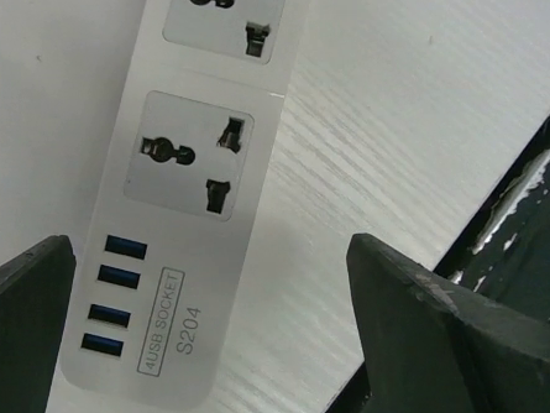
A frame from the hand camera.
Which is nearer in depth, point 397,40 or the white power strip near 204,92?
The white power strip near 204,92.
Is it point 406,63 or point 125,111 that's farther from the camera?
Point 406,63.
What's the distance from my viewpoint to point 162,71?
157 millimeters.
How far are the white power strip near 204,92 and point 87,40 from each other?
57 millimeters.
what's the real distance point 406,63 to point 125,111
105 millimeters.
distance from camera to point 118,100?
185 millimeters.
